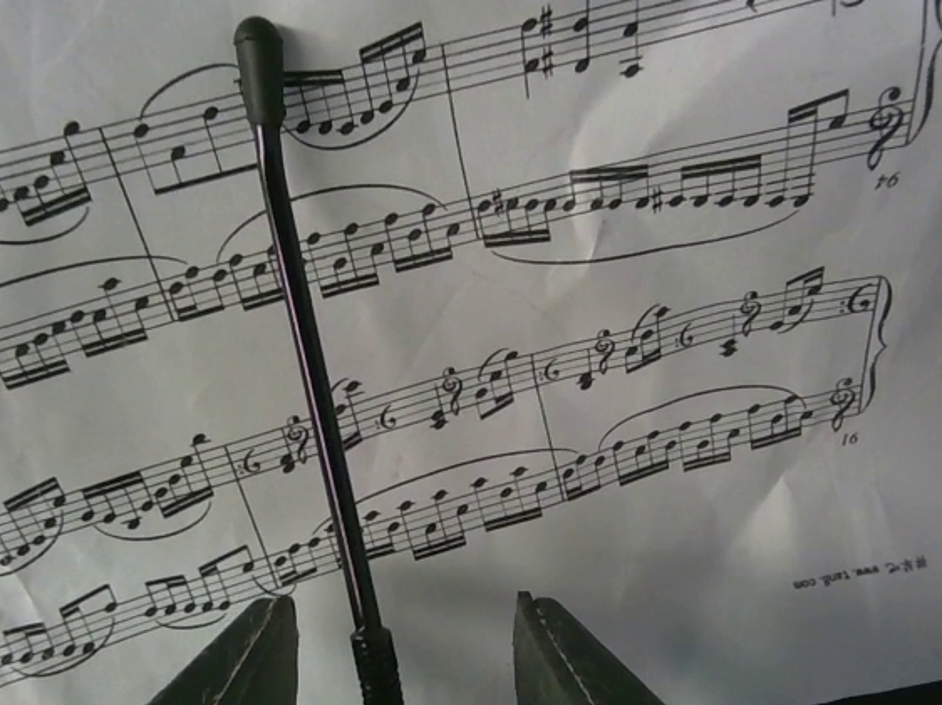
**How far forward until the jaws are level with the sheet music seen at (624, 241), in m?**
0.026 m

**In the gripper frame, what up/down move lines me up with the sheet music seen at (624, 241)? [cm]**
5.1 cm up

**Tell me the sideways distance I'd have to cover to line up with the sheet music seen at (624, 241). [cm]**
3.2 cm right

